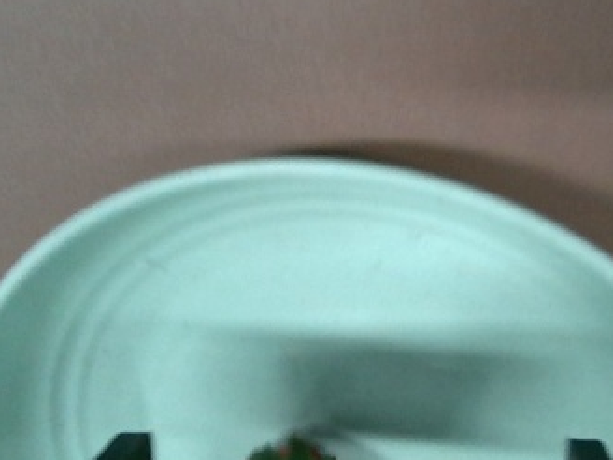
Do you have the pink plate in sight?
no
Checking: how far is the pale green plate located at x=361, y=296 from my camera right now?
roughly 17.1cm
